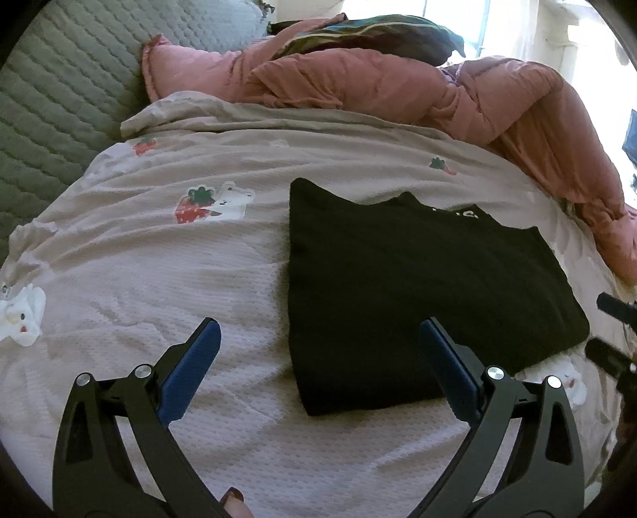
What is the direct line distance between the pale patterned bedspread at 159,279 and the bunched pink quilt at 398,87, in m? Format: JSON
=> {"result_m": 0.556}
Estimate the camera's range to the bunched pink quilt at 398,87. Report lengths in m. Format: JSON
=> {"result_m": 0.426}
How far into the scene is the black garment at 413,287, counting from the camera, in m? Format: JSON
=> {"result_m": 0.189}
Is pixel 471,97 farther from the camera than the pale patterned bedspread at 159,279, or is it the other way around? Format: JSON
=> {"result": "pixel 471,97"}
